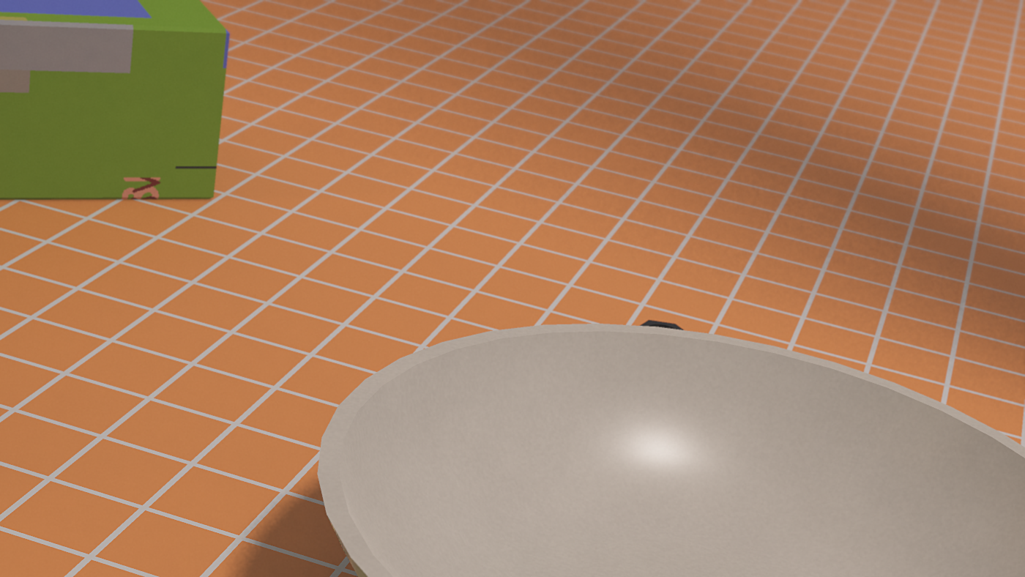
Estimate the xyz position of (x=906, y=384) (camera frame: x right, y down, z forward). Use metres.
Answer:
(0.081, 0.020, 0.367)

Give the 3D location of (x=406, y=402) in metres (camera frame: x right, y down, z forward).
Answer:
(-0.016, 0.017, 0.273)

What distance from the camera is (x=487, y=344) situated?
28.8 cm

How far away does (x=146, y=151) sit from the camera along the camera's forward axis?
389 mm

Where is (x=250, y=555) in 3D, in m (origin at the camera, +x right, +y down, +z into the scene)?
(-0.040, 0.040, 0.269)

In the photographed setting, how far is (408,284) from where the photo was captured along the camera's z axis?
374mm

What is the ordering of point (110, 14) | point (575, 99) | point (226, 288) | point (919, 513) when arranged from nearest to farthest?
point (919, 513), point (226, 288), point (110, 14), point (575, 99)

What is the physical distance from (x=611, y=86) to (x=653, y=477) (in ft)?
0.858

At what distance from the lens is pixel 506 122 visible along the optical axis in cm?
48.9

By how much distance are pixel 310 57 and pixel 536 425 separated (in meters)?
0.251

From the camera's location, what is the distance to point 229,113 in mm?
459

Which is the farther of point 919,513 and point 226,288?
point 226,288

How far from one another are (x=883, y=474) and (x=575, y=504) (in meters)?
0.051

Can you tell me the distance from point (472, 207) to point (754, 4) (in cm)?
28.6

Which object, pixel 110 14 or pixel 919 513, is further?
pixel 110 14

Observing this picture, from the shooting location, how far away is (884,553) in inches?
11.18

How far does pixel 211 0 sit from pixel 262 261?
0.207m

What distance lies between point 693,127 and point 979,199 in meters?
0.083

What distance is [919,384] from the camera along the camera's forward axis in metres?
0.369

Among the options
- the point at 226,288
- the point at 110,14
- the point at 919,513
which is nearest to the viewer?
the point at 919,513

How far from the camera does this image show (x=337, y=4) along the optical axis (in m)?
0.578

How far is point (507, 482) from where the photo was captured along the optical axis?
0.927ft

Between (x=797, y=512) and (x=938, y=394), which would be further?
(x=938, y=394)
